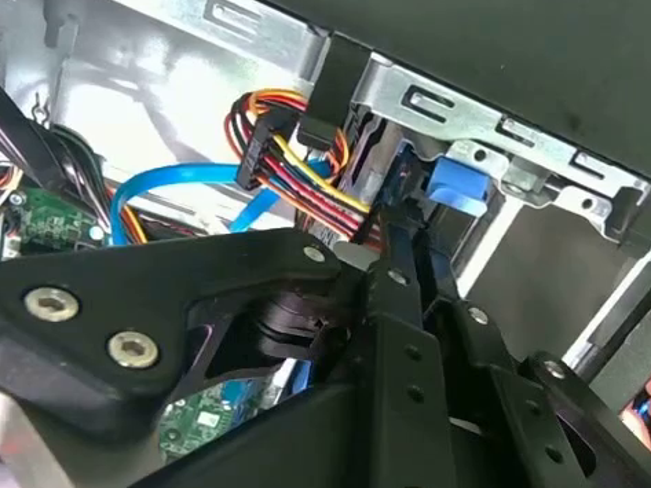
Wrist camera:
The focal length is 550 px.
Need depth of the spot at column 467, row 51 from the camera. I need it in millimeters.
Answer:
120
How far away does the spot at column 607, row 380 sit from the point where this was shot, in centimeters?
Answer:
16.2
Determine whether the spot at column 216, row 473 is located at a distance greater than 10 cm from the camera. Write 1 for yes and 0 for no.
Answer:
0
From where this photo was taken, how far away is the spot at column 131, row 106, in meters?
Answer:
0.300
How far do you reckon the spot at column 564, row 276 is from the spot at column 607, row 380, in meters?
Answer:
0.054
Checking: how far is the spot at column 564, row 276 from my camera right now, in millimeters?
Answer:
207
